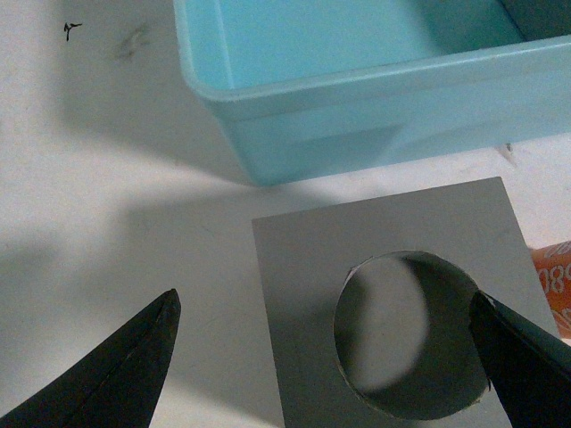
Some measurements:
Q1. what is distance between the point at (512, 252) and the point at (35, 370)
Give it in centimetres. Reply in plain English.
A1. As the crow flies, the point at (512, 252) to the point at (35, 370) is 22.2 cm.

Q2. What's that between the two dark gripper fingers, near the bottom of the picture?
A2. A gray block with a round hollow

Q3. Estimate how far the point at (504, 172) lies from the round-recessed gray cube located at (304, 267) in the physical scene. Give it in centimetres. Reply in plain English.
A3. As the crow flies, the round-recessed gray cube located at (304, 267) to the point at (504, 172) is 16.1 cm.

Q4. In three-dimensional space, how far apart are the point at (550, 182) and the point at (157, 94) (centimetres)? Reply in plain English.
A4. Going straight from the point at (550, 182) to the point at (157, 94) covers 24.3 cm.

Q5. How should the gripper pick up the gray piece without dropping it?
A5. Grip it firmly by opposite sides and lift it slowly.

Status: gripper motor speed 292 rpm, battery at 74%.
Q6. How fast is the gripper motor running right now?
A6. 292 rpm

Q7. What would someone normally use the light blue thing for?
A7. It's an open container, normally used for holding or storing things.

